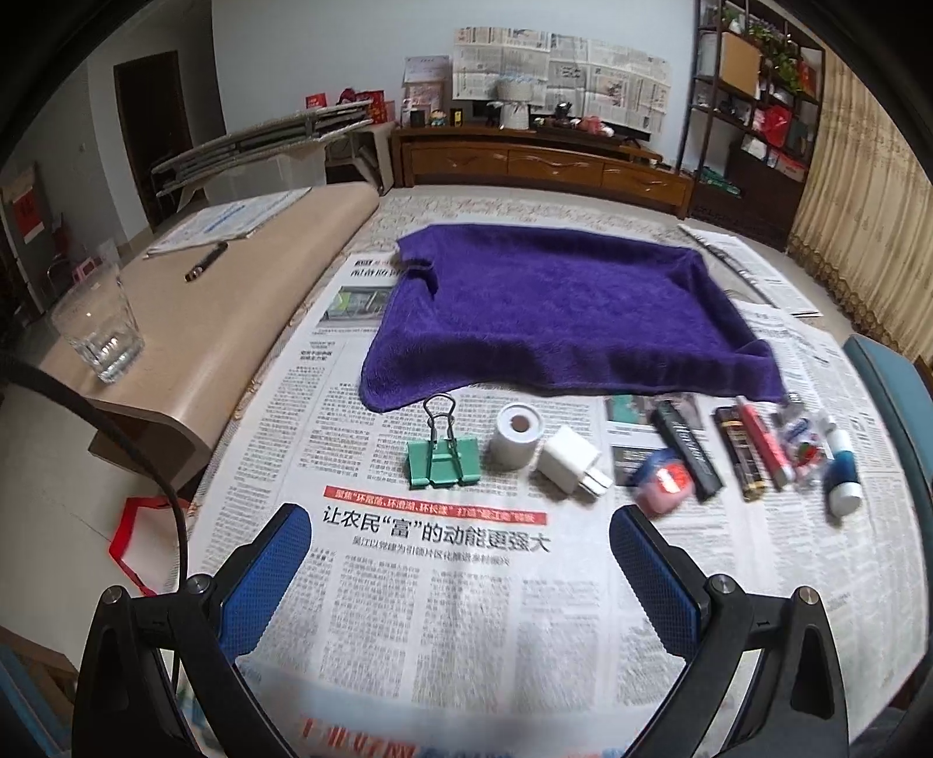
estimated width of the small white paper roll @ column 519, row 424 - 2.6 centimeters
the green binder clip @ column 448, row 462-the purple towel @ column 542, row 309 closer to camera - The green binder clip
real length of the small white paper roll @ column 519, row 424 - 4.1 centimeters
